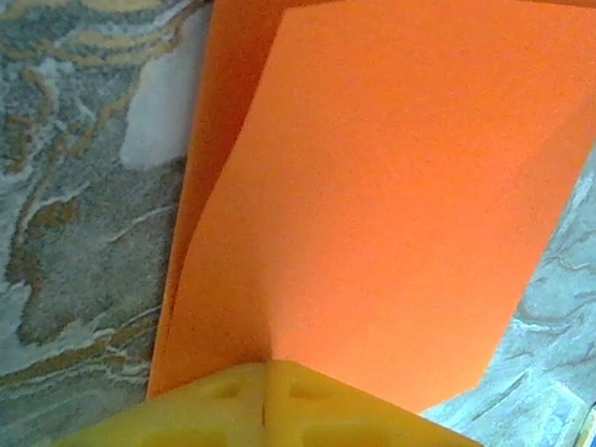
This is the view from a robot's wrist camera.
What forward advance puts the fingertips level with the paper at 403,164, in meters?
0.010 meters.
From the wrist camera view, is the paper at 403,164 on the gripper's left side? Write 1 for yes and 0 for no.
0
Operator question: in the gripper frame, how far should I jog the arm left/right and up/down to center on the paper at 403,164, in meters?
0.021 meters to the right / 0.037 meters up.
